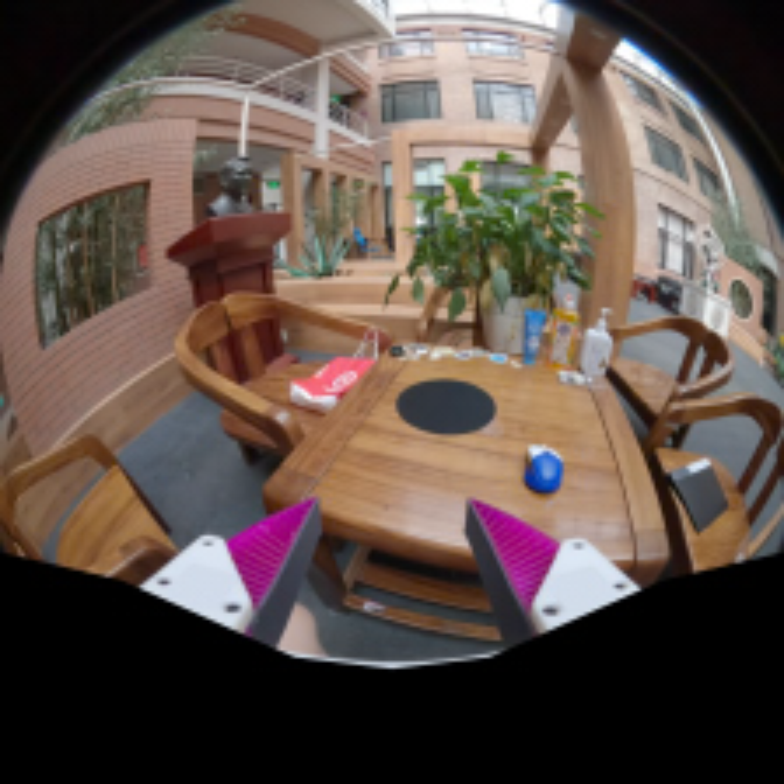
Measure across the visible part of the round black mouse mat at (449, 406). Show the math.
True size ~ 21.6 cm
Endpoints: (397, 406), (495, 406)
Size in the image = 495 - 397 = 98 px
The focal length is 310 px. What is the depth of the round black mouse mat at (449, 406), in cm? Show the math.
Depth = focal length * true size / size in the image = 310 * 21.6 / 98 = 68.3 cm
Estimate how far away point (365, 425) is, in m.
0.60
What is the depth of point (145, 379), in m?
1.46
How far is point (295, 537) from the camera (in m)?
0.11
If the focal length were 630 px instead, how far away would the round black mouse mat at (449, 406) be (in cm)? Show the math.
Depth = focal length * true size / size in the image = 630 * 21.6 / 98 = 138.9 cm
